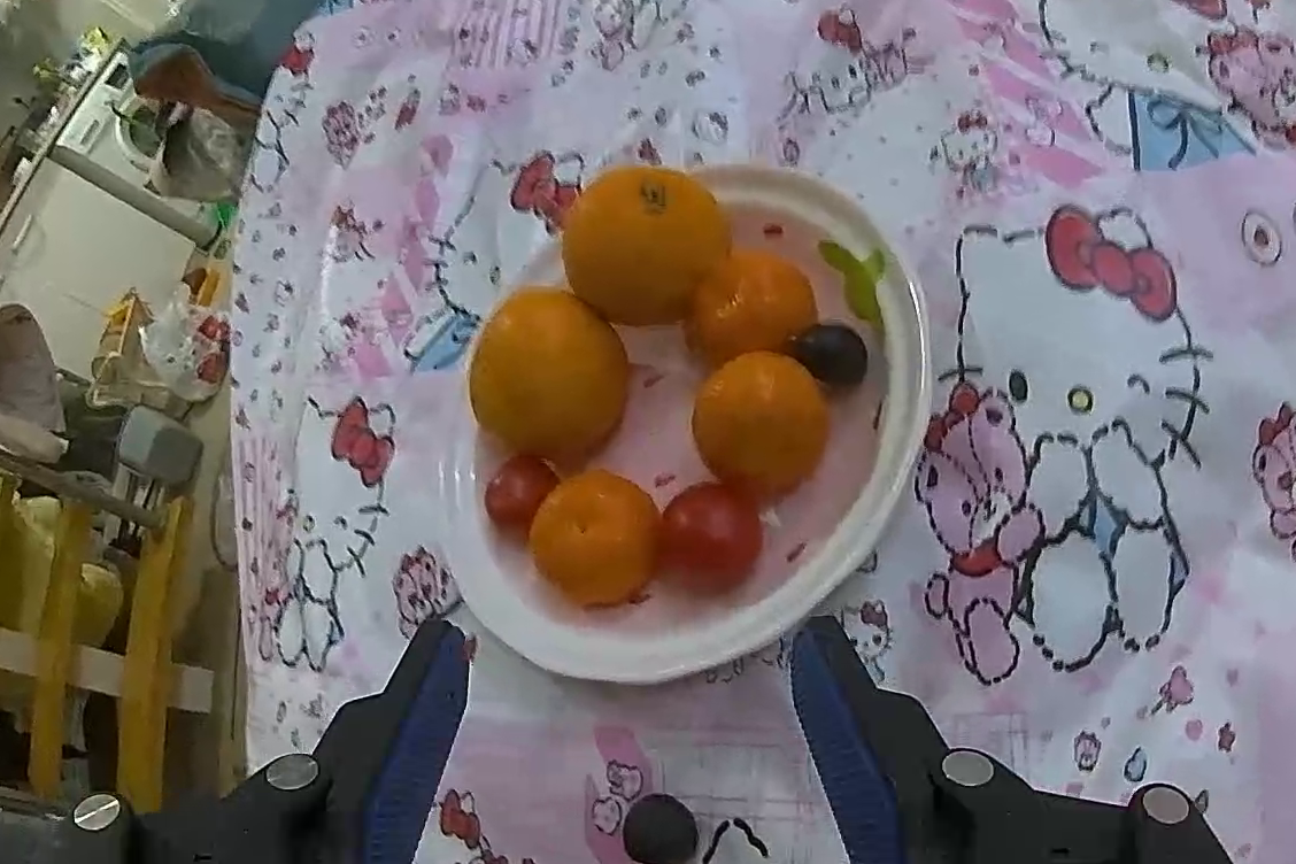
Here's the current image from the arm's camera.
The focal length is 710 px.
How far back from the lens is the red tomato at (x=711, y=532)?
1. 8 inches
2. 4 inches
1. 8 inches
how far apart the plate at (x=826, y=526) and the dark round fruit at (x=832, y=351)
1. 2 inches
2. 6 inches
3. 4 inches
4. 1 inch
1. 2 inches
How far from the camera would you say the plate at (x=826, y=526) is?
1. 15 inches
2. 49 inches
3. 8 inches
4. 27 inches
3. 8 inches
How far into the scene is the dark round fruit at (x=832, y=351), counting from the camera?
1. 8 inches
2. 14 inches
1. 8 inches
